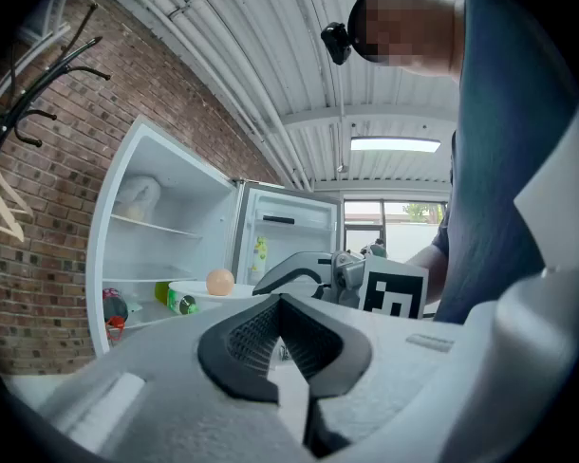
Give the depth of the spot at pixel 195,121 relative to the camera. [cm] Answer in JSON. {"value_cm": 91.8}
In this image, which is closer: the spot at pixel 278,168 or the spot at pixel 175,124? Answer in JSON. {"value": "spot at pixel 175,124"}
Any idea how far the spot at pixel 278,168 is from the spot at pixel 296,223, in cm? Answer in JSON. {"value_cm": 213.9}
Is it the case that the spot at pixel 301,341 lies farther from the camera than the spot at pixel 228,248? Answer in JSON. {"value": false}
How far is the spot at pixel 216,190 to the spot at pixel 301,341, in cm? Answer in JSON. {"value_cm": 68.5}
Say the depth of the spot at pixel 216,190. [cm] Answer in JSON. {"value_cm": 60.9}
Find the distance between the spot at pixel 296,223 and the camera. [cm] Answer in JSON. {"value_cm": 62.4}
